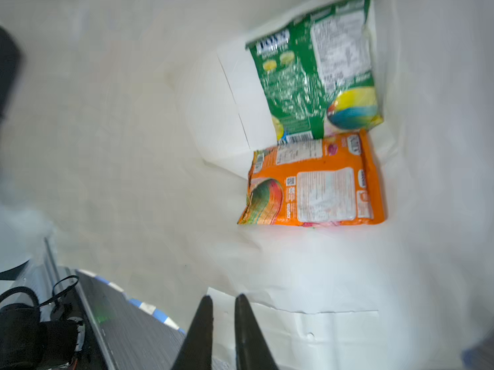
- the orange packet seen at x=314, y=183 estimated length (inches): 6.2
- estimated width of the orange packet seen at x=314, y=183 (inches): 4.4
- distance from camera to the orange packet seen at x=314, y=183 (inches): 10.6
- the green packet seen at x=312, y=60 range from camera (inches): 10.8
